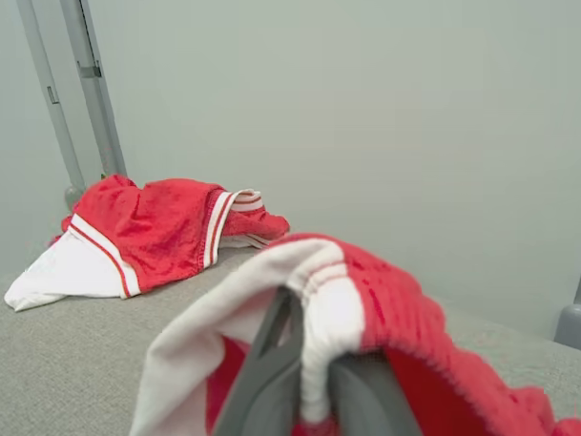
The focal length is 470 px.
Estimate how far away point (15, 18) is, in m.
0.89
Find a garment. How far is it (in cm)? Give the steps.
Position in the image: (144, 236)
Edge pixels: (28, 268), (256, 191)
Span in the image = sqrt((256 - 28)^2 + (268 - 191)^2) = 241 px
Physical span ≈ 24.9 cm
Distance = focal length * physical span / span in the image = 470 * 24.9 / 241 = 48.6 cm
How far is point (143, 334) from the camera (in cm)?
36.7
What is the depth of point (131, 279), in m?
0.43
